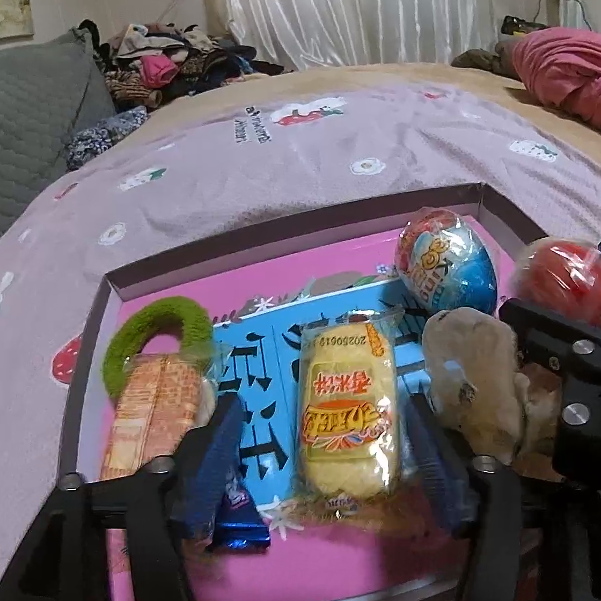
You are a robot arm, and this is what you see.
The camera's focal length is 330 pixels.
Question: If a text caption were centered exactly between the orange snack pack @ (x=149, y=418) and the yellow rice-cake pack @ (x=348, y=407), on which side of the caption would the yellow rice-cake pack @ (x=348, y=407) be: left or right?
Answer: right

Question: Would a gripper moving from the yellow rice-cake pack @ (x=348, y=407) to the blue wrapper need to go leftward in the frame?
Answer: yes

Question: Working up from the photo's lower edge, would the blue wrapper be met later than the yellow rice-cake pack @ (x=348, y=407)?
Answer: no

